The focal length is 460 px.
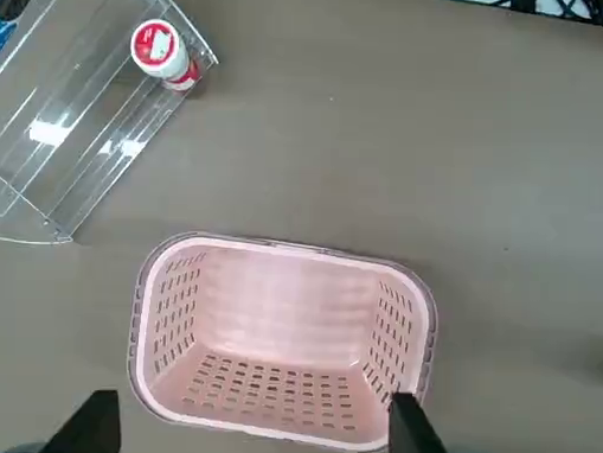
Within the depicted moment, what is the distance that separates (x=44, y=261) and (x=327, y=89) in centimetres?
45.2

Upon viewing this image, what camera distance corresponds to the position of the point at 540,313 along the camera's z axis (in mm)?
626

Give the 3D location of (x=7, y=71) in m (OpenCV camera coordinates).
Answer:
(-0.390, -0.205, 0.599)

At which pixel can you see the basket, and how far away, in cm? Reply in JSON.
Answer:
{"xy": [280, 345], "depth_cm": 62.0}

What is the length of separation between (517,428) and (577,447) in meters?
0.09

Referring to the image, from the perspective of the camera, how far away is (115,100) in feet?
1.98

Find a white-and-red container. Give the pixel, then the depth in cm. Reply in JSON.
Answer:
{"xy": [165, 57], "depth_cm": 48.7}

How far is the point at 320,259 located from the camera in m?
0.45

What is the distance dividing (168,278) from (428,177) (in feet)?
1.17

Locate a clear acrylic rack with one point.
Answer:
[44,123]

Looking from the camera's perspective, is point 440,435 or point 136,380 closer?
point 136,380

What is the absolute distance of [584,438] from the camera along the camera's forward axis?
0.63 m

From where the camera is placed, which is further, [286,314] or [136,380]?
[286,314]

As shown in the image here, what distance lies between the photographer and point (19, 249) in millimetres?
618

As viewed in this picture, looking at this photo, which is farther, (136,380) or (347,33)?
(347,33)

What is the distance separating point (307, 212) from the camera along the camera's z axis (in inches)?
24.38

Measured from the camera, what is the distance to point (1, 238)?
1.990ft

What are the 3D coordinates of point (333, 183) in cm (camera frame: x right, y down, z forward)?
(4.2, -5.7, 61.7)

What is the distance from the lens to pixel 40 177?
0.61 meters

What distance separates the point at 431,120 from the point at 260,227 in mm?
265
